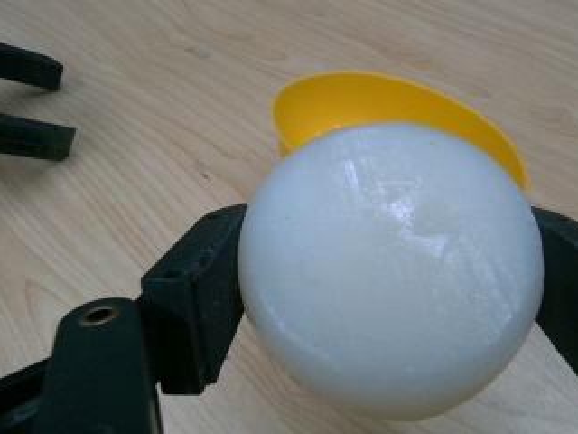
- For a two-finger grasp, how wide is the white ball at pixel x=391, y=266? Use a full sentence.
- Side to side, the width of the white ball at pixel x=391, y=266 is about 6.0 centimetres.
